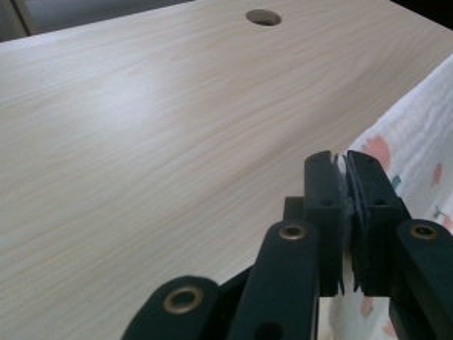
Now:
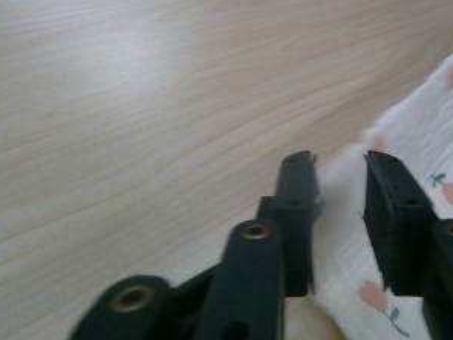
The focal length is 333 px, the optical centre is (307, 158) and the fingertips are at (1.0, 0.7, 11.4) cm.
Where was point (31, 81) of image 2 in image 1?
[37, 135]
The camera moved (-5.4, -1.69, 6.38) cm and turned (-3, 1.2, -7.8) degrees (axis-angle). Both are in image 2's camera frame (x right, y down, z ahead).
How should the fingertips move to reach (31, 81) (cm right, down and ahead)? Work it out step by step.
In image 1: (37, 135)
Lens distortion: small
Corrected for the turn = (37, 135) rotated by (3, -1.2, 7.8) degrees = (30, 79)
Parallax in y = 79 - 81 = -2 px, too small to triangulate
Depth by eye ~ 18.8 cm
Right of the camera ~ -15.8 cm
Down from the camera ~ -4.3 cm
Offset = (right, down, depth) - fingertips = (-15.8, -4.3, 18.8) - (1.0, 0.7, 11.4) = (-16.8, -5.0, 7.4) cm
Between the fingers? no
